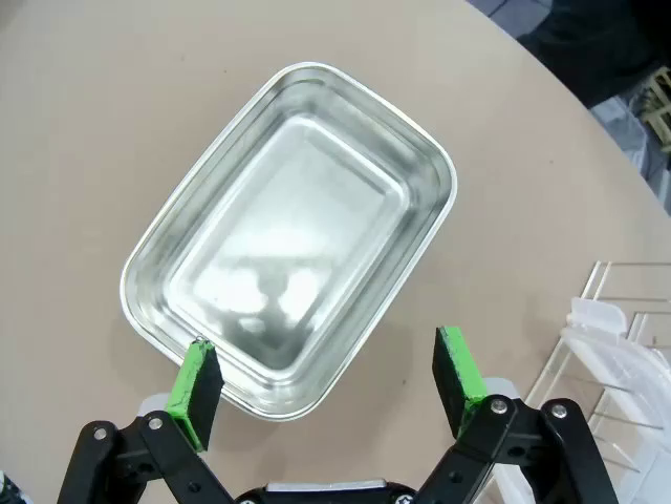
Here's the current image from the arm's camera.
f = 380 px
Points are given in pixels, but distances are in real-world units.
### The spot at pixel (547,177) and the spot at pixel (609,161): distance?
The real-world distance between the spot at pixel (547,177) and the spot at pixel (609,161) is approximately 4.2 inches.

### Can you tell how far the spot at pixel (257,253) is from the camera?
The depth of the spot at pixel (257,253) is 9.9 inches.

### Let me know the depth of the spot at pixel (609,161).
The range from the camera to the spot at pixel (609,161) is 12.9 inches.

### Tell me the distance between the spot at pixel (257,253) and the spot at pixel (363,227).
A string stretched from the spot at pixel (257,253) to the spot at pixel (363,227) would measure 3.0 inches.

